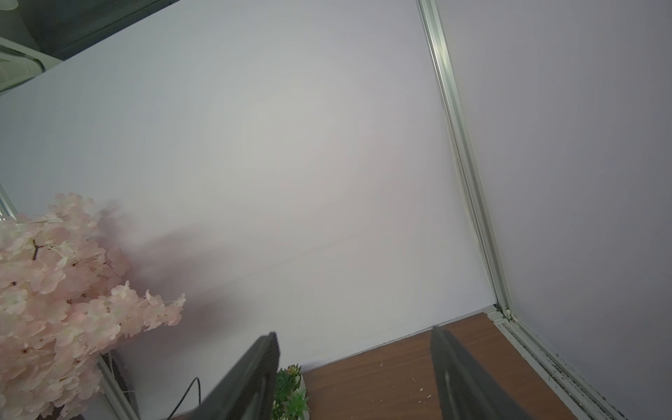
**please estimate depth for pixel (358, 279)
In mm, please. Just the number.**
654

**Need to know if pixel (532, 130) is further from the camera than pixel (358, 318).**
No

**Quick one: depth of pixel (152, 219)? In mm, please. Just the number.**
645

**Length of the straight line joining pixel (532, 130) and pixel (536, 275)? In mm, please. Just the number.**
276

**Judge whether pixel (199, 365) lies more than 1700 millimetres away from the camera.**
No

